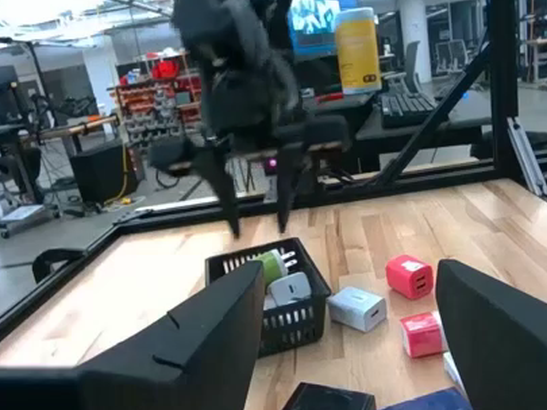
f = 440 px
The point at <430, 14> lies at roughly 3.87 m from the camera.
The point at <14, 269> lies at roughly 2.87 m from the camera.
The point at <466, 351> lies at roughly 0.09 m from the camera.
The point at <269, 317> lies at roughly 0.39 m from the camera.
